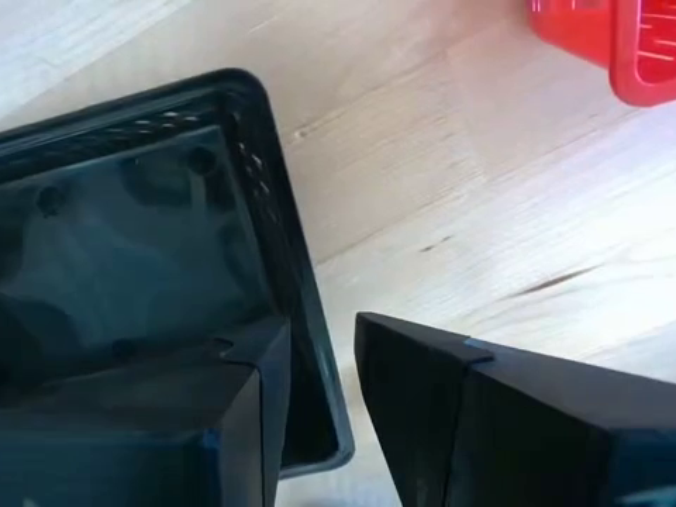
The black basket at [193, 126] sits 8.5 centimetres from the gripper's fingertips.
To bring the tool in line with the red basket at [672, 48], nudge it right.
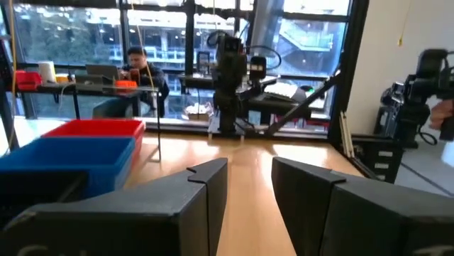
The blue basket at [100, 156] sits 41.5 centimetres from the gripper's fingertips.
